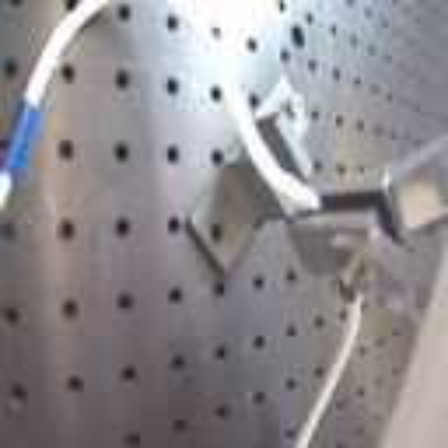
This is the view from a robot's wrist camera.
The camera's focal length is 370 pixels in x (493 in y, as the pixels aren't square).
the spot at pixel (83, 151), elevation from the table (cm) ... 0.0
